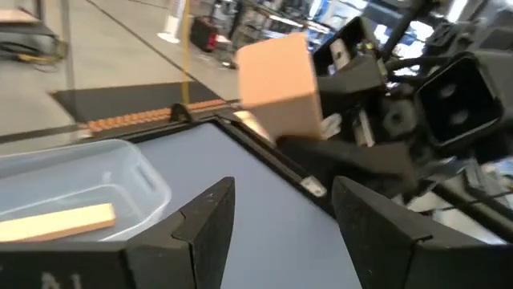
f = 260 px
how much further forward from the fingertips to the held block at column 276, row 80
1.0 centimeters
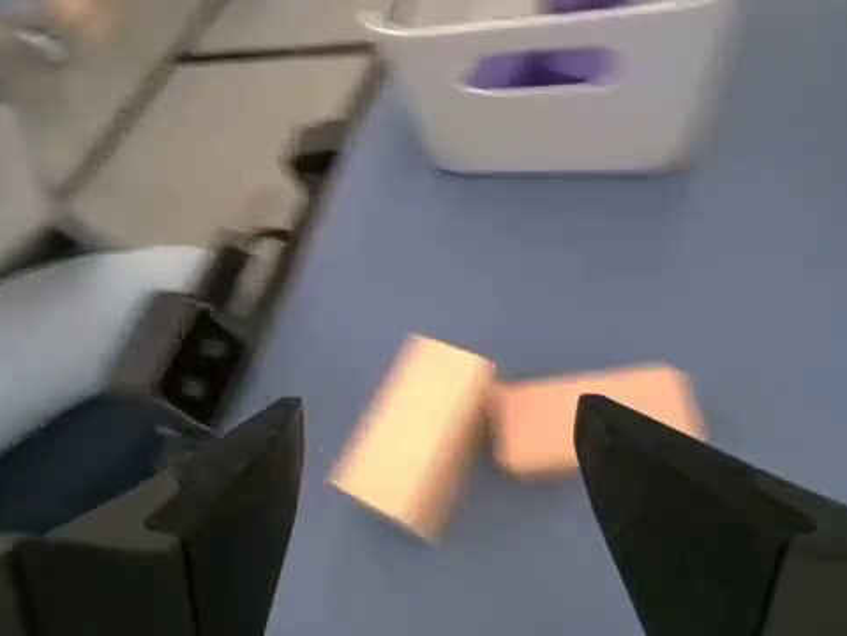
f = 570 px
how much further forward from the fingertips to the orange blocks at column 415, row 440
6.1 centimeters
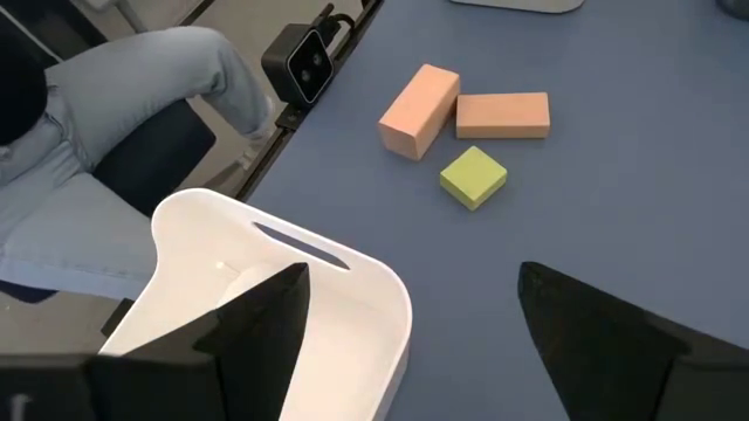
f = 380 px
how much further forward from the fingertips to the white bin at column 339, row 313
9.1 centimeters
